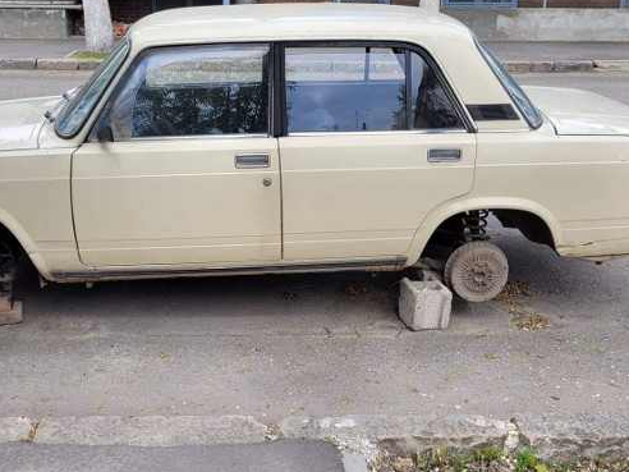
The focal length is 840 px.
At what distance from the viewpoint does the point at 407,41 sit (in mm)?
4648

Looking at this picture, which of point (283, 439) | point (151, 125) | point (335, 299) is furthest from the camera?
point (335, 299)

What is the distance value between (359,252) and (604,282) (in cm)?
194

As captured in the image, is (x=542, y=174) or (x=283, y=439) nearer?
(x=283, y=439)

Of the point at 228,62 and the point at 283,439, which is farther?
the point at 228,62

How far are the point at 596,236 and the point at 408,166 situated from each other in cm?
120

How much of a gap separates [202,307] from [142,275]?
0.59m

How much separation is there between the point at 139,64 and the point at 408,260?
1861 millimetres

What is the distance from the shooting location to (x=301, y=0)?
18.8 meters

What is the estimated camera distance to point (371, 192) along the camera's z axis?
4621mm

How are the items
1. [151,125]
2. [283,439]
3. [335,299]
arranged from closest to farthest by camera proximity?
[283,439]
[151,125]
[335,299]

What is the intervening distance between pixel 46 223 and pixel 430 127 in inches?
84.9

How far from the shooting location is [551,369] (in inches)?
180

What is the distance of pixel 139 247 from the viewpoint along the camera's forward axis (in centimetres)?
457

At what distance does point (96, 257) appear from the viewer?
15.0ft

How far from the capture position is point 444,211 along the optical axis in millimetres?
4749

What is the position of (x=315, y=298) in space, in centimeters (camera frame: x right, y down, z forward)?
(0, 40, 534)

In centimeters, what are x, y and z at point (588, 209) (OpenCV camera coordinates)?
(154, -15, 486)

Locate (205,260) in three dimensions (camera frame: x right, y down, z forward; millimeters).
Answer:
(-611, 136, 4677)

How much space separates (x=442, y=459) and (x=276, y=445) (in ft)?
2.34

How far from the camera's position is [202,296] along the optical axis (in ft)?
17.4

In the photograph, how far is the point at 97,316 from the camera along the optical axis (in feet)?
16.4
